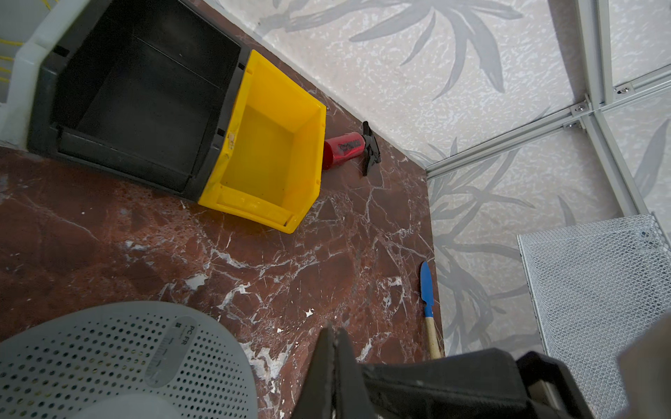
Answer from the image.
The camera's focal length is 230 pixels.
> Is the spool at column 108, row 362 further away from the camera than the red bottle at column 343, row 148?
nope
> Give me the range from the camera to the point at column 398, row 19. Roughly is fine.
roughly 40 centimeters
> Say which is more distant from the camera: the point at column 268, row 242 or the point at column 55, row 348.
the point at column 268, row 242
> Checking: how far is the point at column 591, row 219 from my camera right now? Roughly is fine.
roughly 49 centimeters
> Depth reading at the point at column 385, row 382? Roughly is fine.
roughly 10 centimeters
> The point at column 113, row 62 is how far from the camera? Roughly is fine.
roughly 25 centimeters
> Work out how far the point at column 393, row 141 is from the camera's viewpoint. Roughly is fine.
roughly 68 centimeters
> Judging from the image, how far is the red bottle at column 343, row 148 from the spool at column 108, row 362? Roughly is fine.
roughly 36 centimeters
